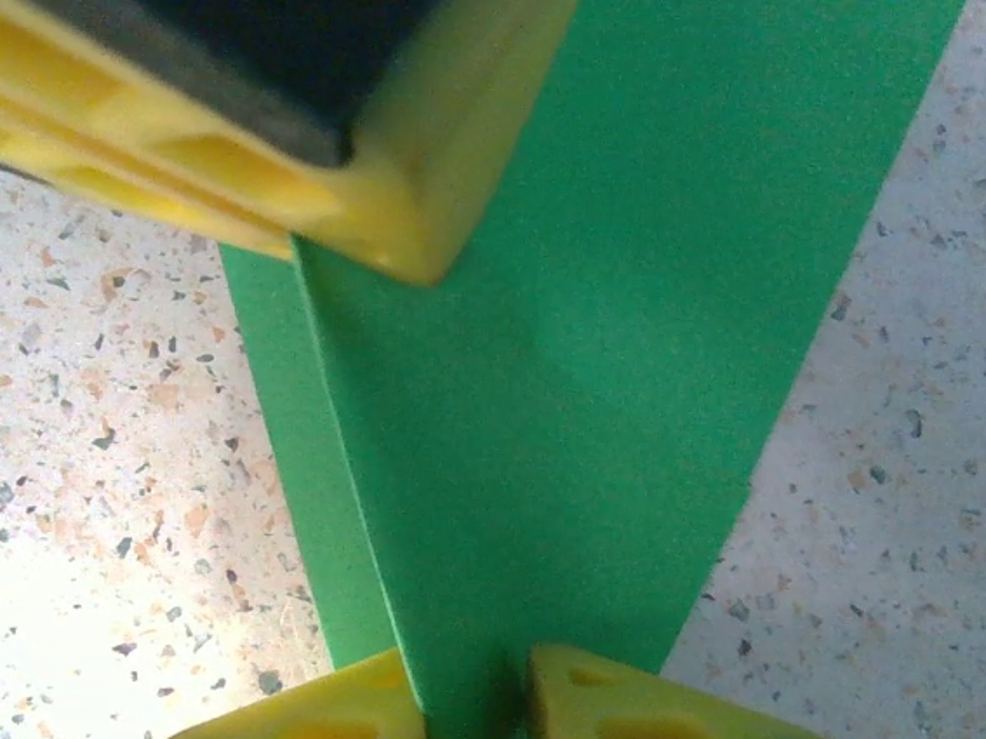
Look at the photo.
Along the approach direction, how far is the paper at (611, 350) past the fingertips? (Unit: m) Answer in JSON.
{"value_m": 0.031}
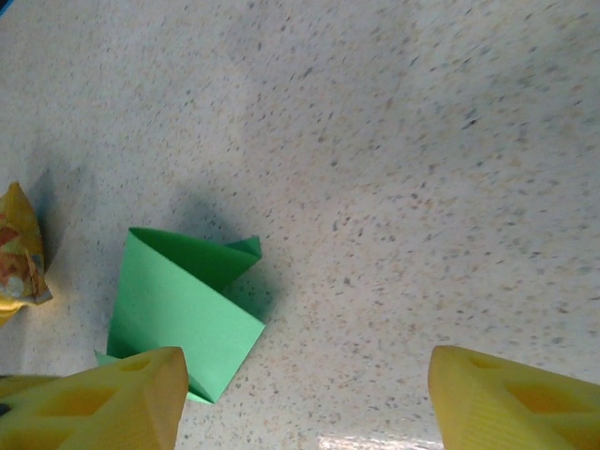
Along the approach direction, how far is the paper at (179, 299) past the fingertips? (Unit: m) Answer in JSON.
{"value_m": 0.111}
